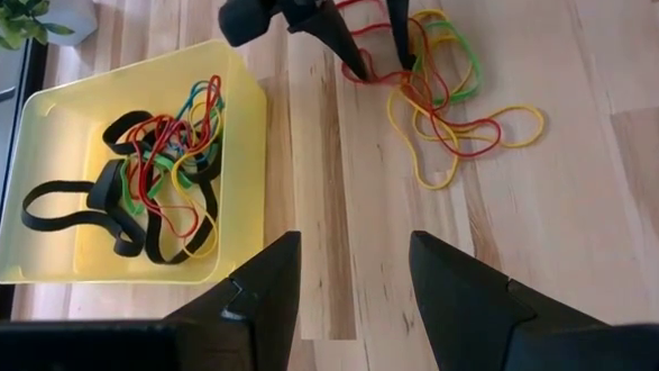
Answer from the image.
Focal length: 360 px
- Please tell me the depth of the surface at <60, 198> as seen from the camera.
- roughly 37.8 cm
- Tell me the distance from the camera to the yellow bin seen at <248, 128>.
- roughly 29.2 cm
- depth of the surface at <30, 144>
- roughly 36.6 cm
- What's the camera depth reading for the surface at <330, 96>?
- roughly 30.8 cm
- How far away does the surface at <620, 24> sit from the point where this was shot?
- roughly 23.7 cm
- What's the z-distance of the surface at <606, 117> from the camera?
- roughly 22.8 cm
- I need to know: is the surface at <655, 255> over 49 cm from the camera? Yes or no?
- no
